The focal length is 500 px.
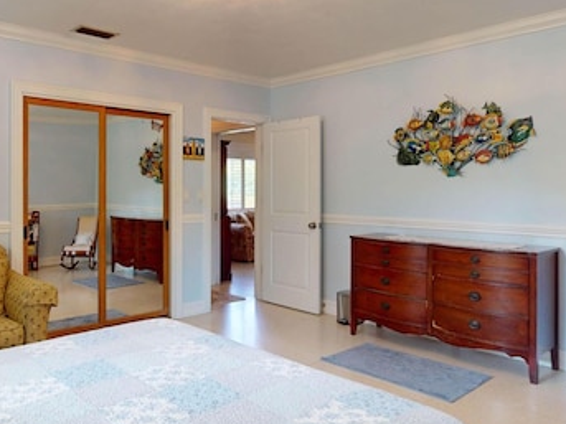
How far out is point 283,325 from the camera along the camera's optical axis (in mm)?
4771

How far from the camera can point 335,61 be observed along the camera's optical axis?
16.2ft

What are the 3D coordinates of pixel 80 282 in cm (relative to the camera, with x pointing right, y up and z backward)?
(-182, -64, -426)

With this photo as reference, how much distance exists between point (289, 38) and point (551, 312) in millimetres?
2812

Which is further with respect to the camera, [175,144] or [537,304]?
[175,144]

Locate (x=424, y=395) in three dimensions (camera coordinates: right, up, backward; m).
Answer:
(0.85, -1.13, -3.32)

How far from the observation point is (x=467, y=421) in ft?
9.91

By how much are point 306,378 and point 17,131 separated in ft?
9.92

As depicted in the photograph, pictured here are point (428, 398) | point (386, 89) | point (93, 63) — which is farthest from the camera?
point (386, 89)

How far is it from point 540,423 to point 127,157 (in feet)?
11.7

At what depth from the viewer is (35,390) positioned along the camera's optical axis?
1.60 m

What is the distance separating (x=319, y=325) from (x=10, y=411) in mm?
3599

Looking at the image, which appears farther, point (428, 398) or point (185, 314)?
point (185, 314)

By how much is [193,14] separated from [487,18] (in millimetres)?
2170

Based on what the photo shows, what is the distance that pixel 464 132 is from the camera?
14.3 ft

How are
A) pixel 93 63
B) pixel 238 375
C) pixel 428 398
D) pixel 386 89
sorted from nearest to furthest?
pixel 238 375
pixel 428 398
pixel 93 63
pixel 386 89

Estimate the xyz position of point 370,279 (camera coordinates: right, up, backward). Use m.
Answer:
(0.71, -0.57, -4.45)

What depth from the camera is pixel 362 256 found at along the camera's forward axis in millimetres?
4499

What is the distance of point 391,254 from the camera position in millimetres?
4293

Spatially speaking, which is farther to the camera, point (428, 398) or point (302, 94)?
point (302, 94)

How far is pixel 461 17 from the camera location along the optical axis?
3.83m

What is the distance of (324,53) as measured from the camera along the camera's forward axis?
463 centimetres

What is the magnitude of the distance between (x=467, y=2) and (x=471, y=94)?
3.08 feet
